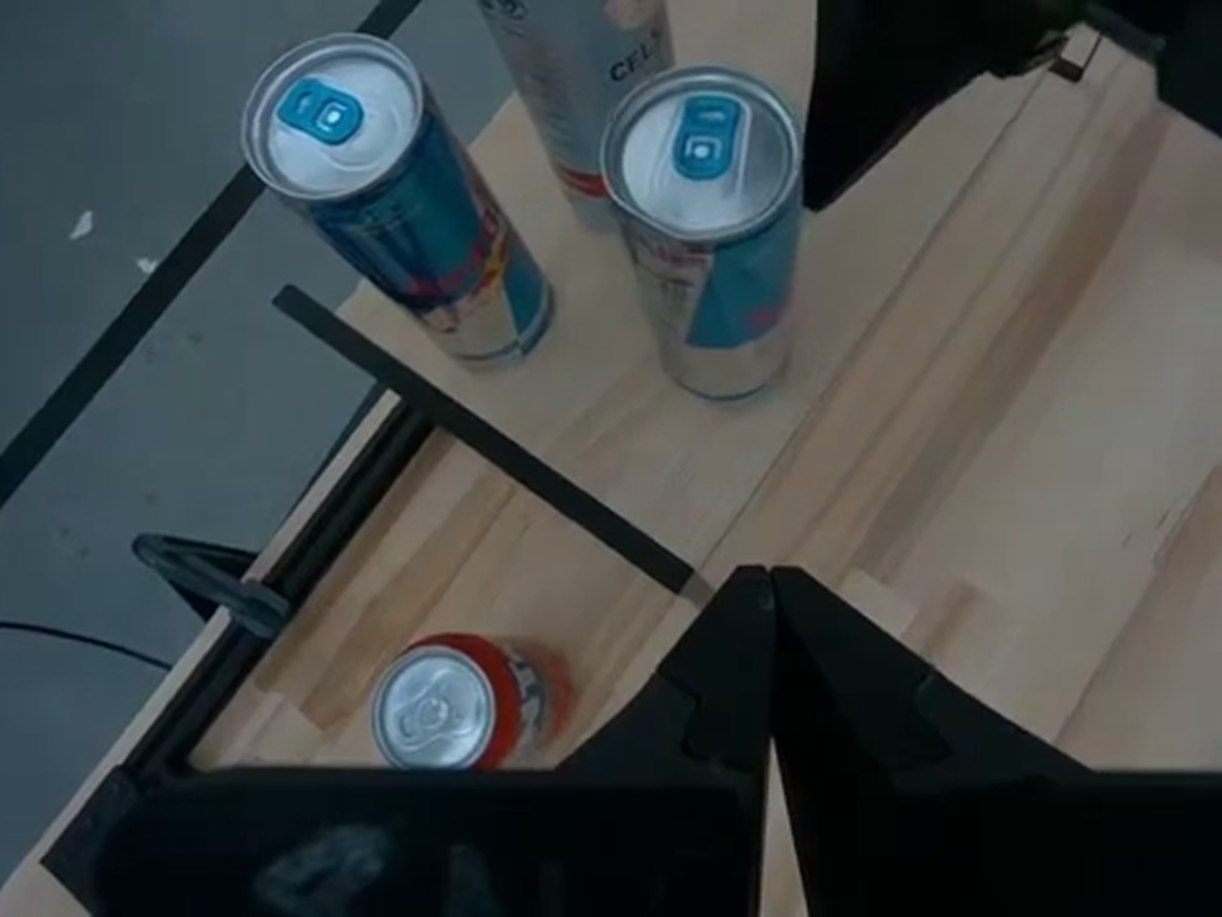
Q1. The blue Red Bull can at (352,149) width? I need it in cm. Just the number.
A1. 5

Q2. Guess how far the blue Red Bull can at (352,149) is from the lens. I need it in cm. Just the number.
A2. 22

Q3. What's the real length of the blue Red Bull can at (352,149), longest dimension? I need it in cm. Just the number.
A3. 13

